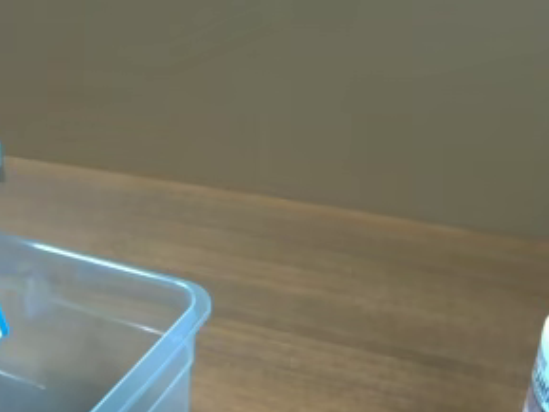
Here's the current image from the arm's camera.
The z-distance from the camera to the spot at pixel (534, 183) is 581 millimeters.
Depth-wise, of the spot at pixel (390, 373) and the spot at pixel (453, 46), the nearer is the spot at pixel (390, 373).
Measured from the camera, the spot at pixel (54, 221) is 597 millimeters away.
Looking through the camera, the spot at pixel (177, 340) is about 271 millimeters away.
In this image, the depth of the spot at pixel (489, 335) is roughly 450 millimeters.
